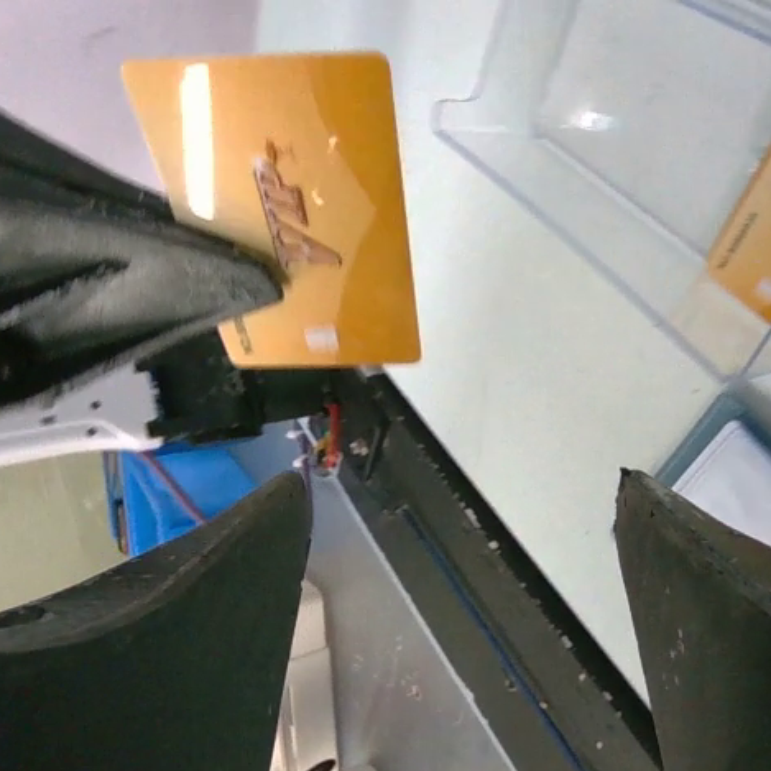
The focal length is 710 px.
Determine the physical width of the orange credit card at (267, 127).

5.3 centimetres.

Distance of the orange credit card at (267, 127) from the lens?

14.5 centimetres.

